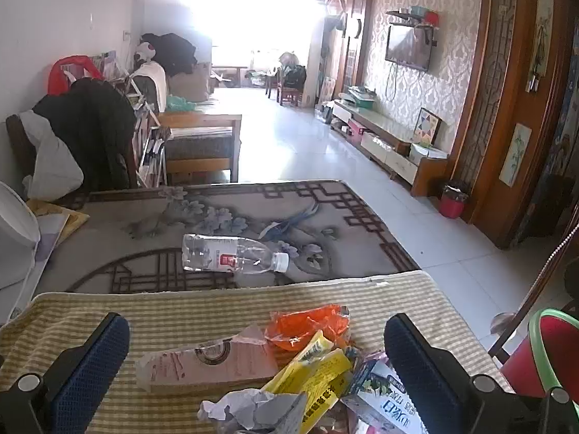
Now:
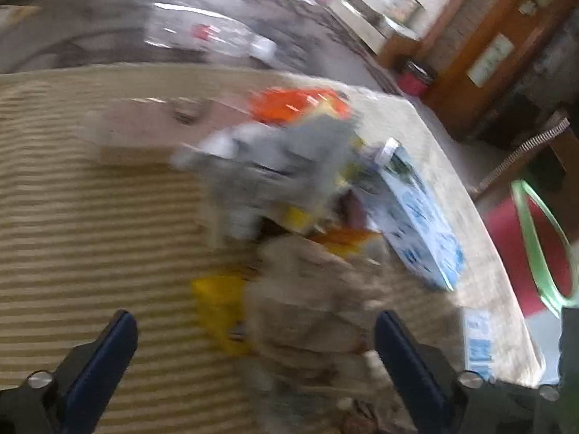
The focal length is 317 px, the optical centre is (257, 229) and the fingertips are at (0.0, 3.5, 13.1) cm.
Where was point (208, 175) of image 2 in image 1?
[216, 425]
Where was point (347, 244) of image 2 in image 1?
out of view
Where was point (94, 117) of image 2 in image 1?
[142, 363]
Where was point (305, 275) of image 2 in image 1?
out of view
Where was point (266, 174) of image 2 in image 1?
[248, 433]
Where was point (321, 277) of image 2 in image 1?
out of view
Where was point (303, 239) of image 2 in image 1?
out of view
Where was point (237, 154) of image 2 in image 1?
[229, 418]
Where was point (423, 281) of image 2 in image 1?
out of view
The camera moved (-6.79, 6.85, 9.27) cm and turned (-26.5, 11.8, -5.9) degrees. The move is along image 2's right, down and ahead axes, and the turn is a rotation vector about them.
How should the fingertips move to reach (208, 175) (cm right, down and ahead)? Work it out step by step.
In image 1: (216, 425)
Lens distortion: too large to triangulate
Estimated depth: about 15.9 cm
Right of the camera = (x - centre x) * depth / focal length = (208 - 257) * 15.9 / 317 = -2.5 cm
Down from the camera = (y - centre y) * depth / focal length = (175 - 229) * 15.9 / 317 = -2.7 cm
From the fingertips = (right, down, depth) - fingertips = (-2.5, -2.7, 15.9) - (0.0, 3.5, 13.1) = (-2.5, -6.2, 2.8) cm
If I closed now, would that point be between the fingertips? no
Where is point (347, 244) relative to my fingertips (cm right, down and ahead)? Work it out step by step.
In image 1: out of view, so can't triangulate
Estimated depth: about 20.5 cm
Right of the camera: about 6.0 cm
Down from the camera: about 1.0 cm
From the fingertips = (right, down, depth) - fingertips = (6.0, 1.0, 20.5) - (0.0, 3.5, 13.1) = (6.0, -2.5, 7.4) cm
If I closed now, would that point be between the fingertips? no
